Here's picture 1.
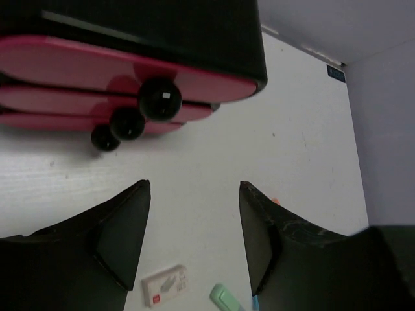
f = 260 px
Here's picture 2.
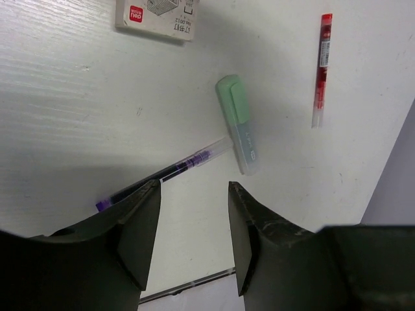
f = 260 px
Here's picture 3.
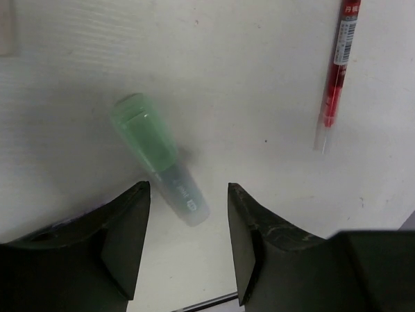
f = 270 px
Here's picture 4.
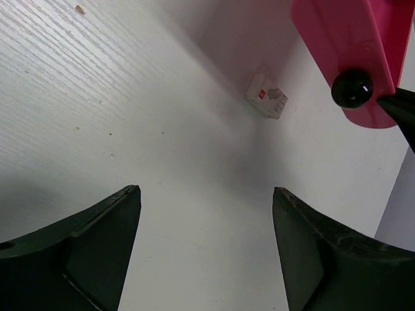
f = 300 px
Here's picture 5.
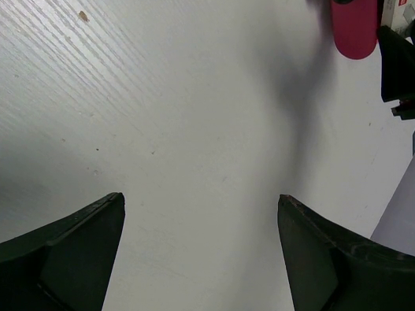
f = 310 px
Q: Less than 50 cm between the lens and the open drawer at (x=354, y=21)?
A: Yes.
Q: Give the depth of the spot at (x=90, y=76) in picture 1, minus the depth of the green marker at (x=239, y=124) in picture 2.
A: -9.8 cm.
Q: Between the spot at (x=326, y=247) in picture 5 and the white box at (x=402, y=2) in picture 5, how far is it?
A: 32.7 cm.
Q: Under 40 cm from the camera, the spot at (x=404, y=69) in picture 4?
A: No.
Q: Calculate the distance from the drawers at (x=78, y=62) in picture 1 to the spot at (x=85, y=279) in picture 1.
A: 11.3 cm.
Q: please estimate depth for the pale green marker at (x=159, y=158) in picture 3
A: 16.1 cm.
